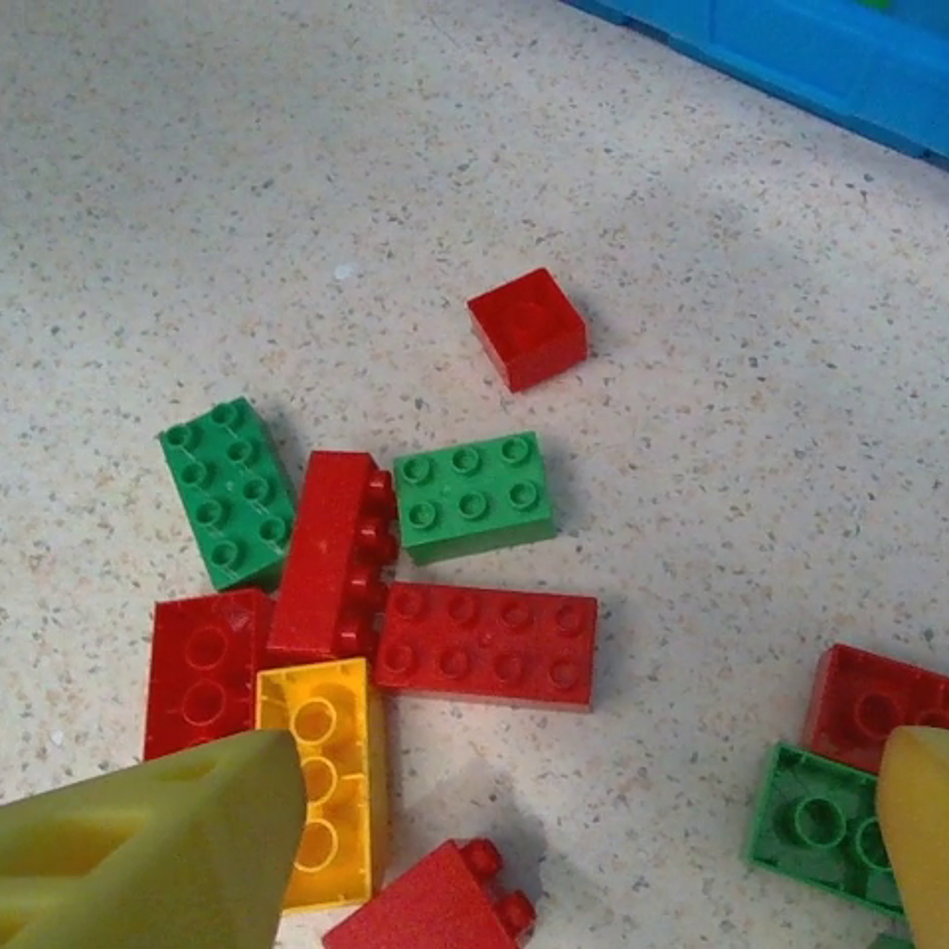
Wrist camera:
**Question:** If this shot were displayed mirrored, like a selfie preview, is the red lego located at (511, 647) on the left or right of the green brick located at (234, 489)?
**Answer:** left

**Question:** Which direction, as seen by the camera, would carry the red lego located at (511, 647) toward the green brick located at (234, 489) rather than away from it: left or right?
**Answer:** left

